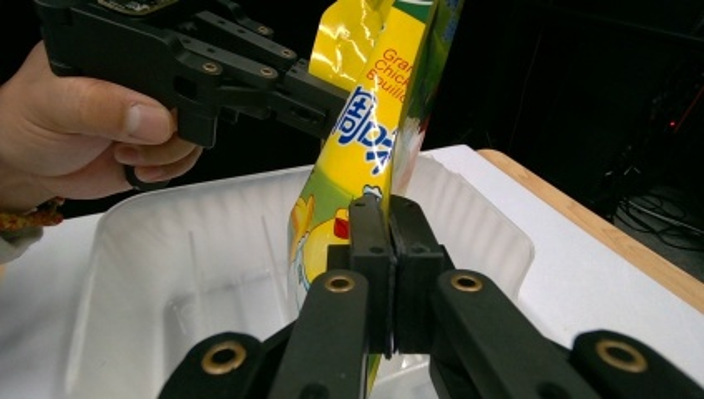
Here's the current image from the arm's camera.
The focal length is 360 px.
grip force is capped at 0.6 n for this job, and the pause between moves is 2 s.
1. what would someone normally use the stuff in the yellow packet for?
seasoning soups and other dishes
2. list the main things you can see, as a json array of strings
["yellow and green packet", "white plastic tub", "black gripper in front", "second black gripper device", "hand", "table", "cables"]
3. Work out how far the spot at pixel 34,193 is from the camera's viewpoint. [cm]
19.1 cm
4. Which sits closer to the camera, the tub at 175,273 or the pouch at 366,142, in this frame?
the pouch
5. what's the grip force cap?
0.6 n
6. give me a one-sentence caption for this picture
two black grippers hold a yellow and green packet over a white plastic tub on a table.
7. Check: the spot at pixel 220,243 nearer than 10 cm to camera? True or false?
false
